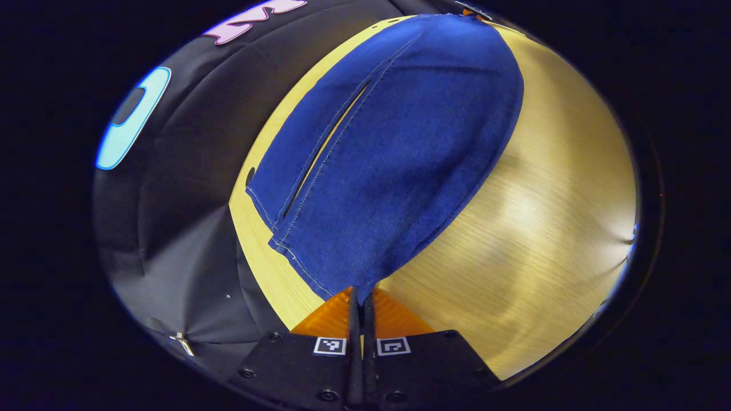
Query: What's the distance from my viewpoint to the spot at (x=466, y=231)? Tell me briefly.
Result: Somewhere near 0.129 m.
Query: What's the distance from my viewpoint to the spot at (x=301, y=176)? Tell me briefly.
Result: Somewhere near 0.252 m.
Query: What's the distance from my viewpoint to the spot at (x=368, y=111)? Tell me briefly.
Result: Somewhere near 0.199 m.
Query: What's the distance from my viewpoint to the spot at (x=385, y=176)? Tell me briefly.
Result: Somewhere near 0.172 m.
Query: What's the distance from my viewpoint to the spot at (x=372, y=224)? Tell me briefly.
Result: Somewhere near 0.172 m.
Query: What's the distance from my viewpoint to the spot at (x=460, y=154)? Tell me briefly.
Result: Somewhere near 0.134 m.
